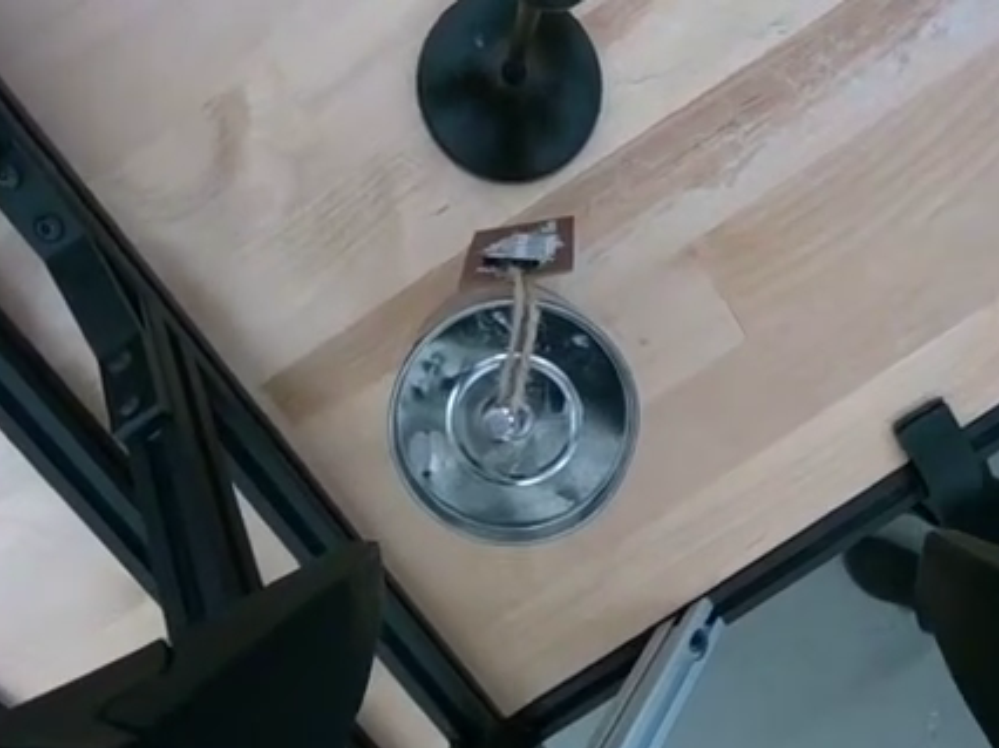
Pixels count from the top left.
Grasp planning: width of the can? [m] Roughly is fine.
0.07 metres.

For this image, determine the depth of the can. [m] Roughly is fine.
0.23 metres.

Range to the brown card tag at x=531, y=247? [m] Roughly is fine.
0.24 metres.

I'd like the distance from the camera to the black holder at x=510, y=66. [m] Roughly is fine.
0.27 metres.

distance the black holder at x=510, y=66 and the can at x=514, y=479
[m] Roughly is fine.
0.15 metres.

